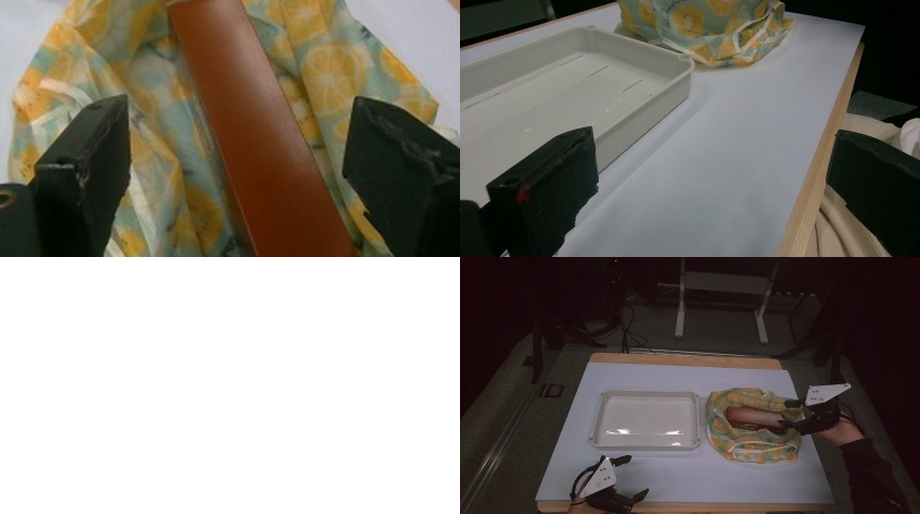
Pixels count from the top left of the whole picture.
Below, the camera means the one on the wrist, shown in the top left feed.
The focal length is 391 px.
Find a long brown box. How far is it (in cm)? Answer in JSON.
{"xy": [258, 152], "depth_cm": 21.1}
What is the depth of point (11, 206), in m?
0.06
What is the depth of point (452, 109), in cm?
31.0
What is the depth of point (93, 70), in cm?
21.1
